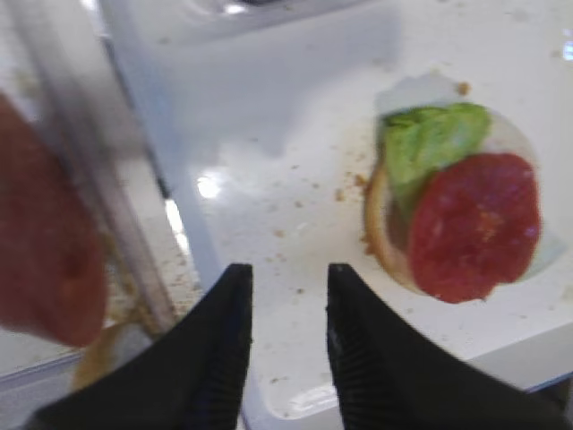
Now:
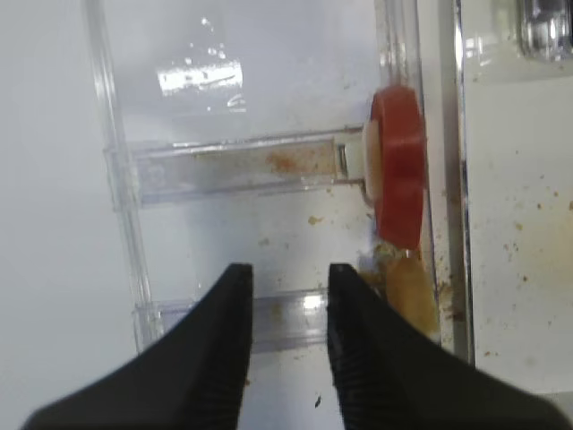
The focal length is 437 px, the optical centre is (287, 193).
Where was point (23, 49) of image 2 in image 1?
out of view
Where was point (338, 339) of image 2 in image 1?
on the gripper
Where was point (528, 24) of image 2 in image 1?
out of view
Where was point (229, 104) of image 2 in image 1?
out of view
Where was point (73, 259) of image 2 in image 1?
out of view
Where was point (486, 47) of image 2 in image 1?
out of view
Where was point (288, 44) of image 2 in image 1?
out of view
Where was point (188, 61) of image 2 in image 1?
out of view
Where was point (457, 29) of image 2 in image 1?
out of view
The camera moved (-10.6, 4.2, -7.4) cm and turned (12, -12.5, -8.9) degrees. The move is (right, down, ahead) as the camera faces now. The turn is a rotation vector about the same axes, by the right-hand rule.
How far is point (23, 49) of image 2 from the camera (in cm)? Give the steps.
Same point in image 1: out of view, so can't triangulate
Depth ≈ 25.7 cm
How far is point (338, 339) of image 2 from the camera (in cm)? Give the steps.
Same point in image 1: it moves with the camera, so can't triangulate
Depth ≈ 10.2 cm
